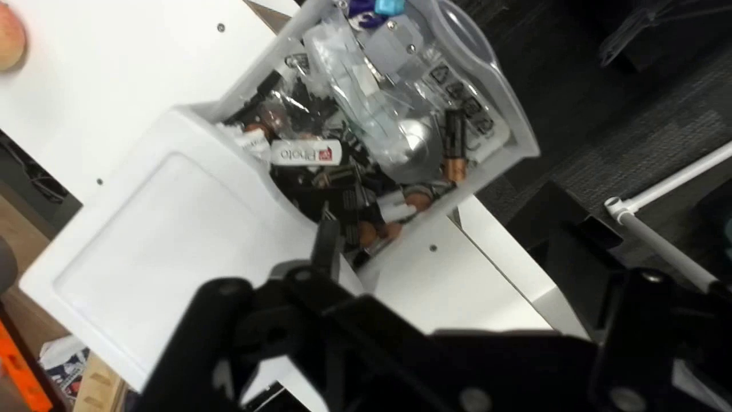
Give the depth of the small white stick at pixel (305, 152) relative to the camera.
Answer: In this image, the depth of the small white stick at pixel (305, 152) is roughly 28.0 centimetres.
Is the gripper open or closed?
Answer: It looks open.
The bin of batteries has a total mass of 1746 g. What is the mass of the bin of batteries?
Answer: 1746 g
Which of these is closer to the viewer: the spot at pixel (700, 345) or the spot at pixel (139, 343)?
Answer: Of the two, the spot at pixel (700, 345) and the spot at pixel (139, 343), the one nearest the camera is the spot at pixel (700, 345).
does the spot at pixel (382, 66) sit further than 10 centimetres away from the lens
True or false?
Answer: True.
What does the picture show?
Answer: A partly open grey-white plastic bin full of batteries and plastic bags sits on a white surface, with black gripper parts in the foreground.
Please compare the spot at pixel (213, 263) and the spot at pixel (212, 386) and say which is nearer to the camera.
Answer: Of the two, the spot at pixel (213, 263) and the spot at pixel (212, 386), the one nearest the camera is the spot at pixel (212, 386).
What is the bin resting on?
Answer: It is on a white surface, with a dark floor visible beyond it.
